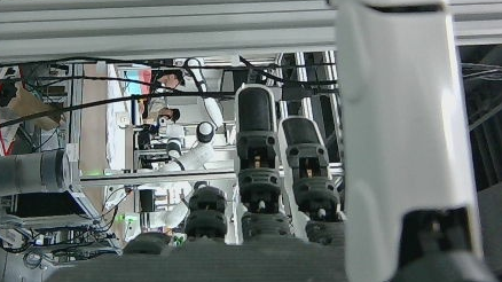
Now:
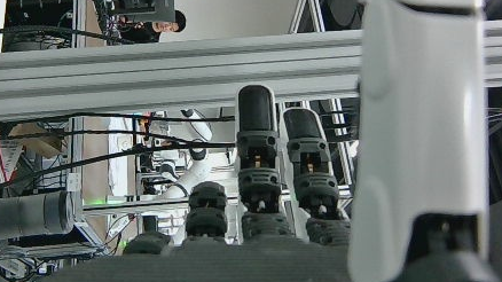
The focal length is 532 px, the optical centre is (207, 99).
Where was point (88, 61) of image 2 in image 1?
[87, 6]
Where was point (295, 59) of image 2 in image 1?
[290, 10]
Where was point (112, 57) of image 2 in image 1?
[111, 4]
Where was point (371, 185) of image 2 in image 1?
moved
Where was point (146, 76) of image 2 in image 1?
[143, 22]
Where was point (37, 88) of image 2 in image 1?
[36, 31]
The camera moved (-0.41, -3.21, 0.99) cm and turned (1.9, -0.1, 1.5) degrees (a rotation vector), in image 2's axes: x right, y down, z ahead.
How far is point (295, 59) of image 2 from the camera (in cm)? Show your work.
Same point in image 1: (290, 10)
Lens distortion: small
Corrected for the turn = (290, 10) rotated by (-1.9, 0.1, -1.5) degrees = (288, 26)
Shift in y = 26 - 59 = -33 px
Pixels from centre = 26 - 99 = -73 px
Depth = (focal length * move down - pixels from centre * move ahead) / shift = (532 * (-3.21) - (-73) * 0.99) / (-33) = (-1707.72 - (-72.27)) / (-33) = -1635.45 / (-33) = 49.6 cm
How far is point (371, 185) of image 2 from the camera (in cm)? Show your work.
Same point in image 1: it moved, so can't triangulate
Depth by eye ≈ 15.6 cm
